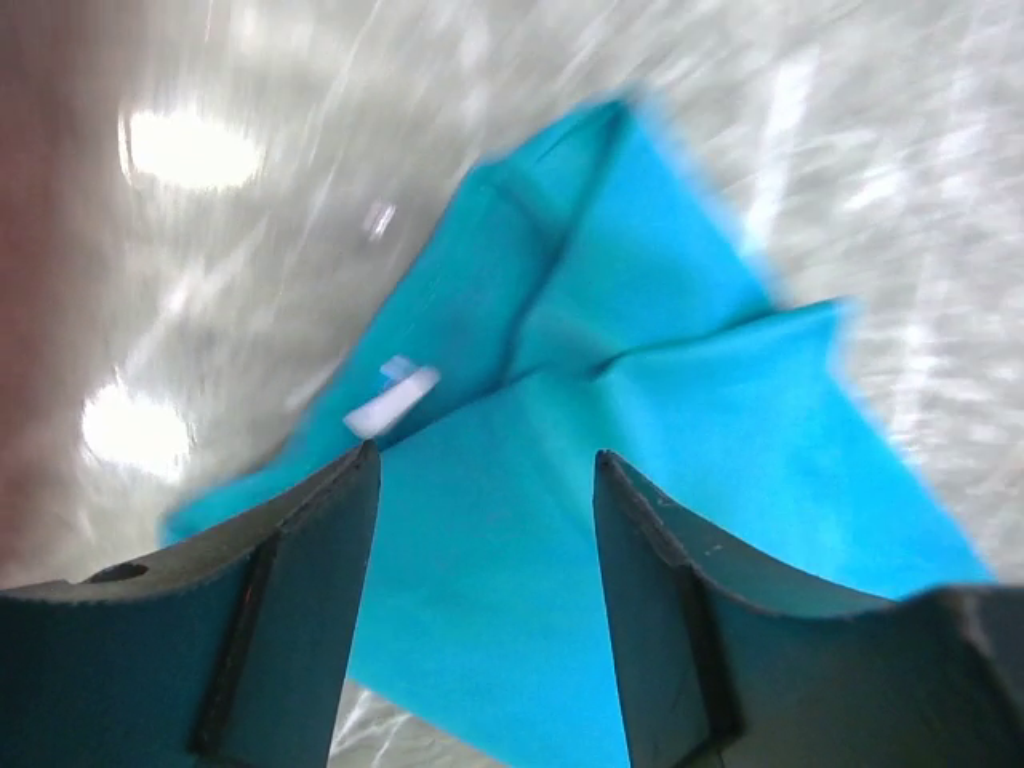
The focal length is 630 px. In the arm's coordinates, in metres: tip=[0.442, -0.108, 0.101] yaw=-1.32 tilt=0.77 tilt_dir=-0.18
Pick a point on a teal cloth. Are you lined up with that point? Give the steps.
Teal cloth: pixel (588, 316)
Spot straight below the gripper: (413, 398)
Offset right in the image ≈ 0.063 m
Offset up in the image ≈ 0.028 m
Image right, in the arm's axes = (cos(yaw), sin(yaw)) = (cos(-1.32), sin(-1.32)) = (0.248, -0.969)
Image up, in the arm's axes = (-sin(yaw), cos(yaw)) = (0.969, 0.248)
Move = offset right * image right + offset up * image up = 0.063 * (0.248, -0.969) + 0.028 * (0.969, 0.248) = (0.043, -0.054) m
Target = tip + move = (0.442, -0.108) + (0.043, -0.054) = (0.485, -0.162) m
Distance to move = sqrt(0.043^2 + (-0.054)^2) = 0.069 m
Lined up (within 0.02 m)? 0.069 >= 0.02, so no
